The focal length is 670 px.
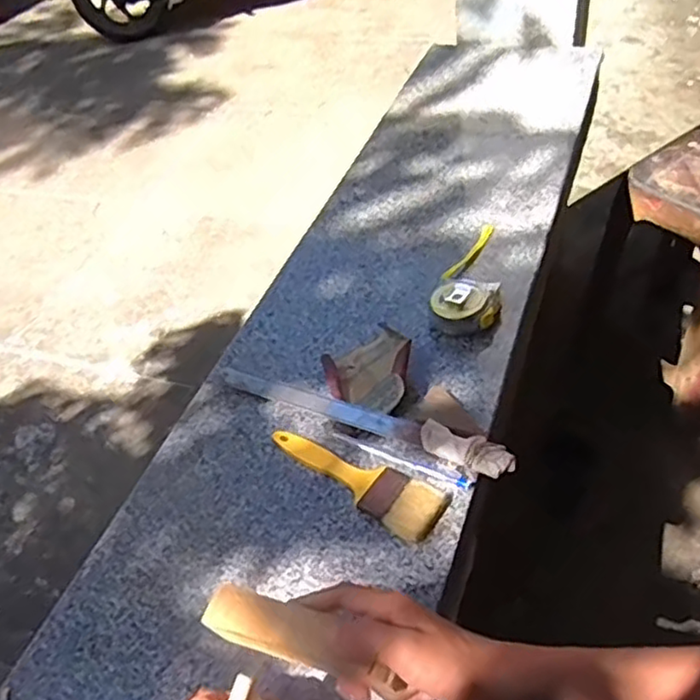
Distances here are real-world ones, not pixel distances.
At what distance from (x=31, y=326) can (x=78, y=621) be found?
5.848 feet

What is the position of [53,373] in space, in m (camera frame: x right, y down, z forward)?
(-0.834, 0.072, 1.977)

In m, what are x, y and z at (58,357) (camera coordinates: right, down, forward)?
(-0.837, 0.026, 2.022)

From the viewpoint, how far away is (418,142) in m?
0.96

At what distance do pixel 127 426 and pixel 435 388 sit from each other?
1361 millimetres

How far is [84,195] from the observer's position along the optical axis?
8.534 ft

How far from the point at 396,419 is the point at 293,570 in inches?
6.45

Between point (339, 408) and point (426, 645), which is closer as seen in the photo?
point (426, 645)

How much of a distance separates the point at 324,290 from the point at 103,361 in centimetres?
138.5

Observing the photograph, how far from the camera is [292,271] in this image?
818mm

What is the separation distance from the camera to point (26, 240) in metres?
2.46

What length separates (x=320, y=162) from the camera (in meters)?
2.43

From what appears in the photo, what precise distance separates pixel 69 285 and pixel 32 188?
647 mm

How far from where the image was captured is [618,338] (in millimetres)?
1283

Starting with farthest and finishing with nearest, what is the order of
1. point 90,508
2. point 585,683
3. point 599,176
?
point 599,176 → point 90,508 → point 585,683

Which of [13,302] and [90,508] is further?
[13,302]

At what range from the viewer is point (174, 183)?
8.558 feet

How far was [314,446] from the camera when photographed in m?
0.61

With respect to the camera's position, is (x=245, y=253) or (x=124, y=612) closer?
(x=124, y=612)

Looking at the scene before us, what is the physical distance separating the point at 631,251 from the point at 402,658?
1296mm

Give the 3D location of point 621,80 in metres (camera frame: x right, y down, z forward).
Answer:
(0.963, -0.949, 2.351)

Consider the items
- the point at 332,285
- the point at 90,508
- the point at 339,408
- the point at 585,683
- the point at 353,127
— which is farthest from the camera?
the point at 353,127

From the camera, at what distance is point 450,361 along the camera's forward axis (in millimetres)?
667
